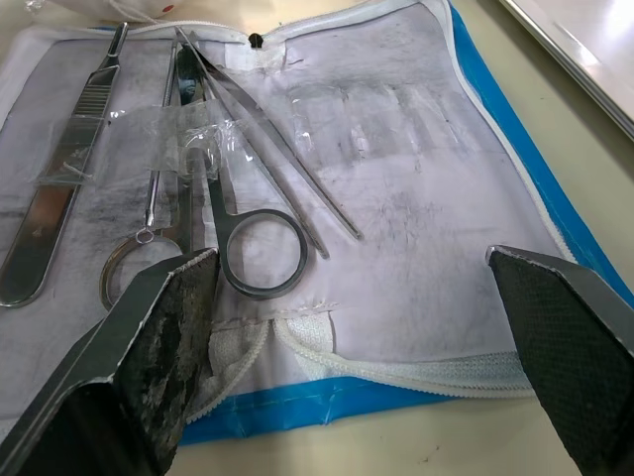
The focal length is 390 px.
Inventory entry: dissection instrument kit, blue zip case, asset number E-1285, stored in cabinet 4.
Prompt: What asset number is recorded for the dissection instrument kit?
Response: Asset number E-1285

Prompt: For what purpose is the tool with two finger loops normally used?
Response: It is normally used for cutting material.

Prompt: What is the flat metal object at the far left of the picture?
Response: It is a metal scalpel handle with a ridged grip.

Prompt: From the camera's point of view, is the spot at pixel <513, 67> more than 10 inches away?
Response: no

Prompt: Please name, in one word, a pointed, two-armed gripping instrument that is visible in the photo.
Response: Tweezers

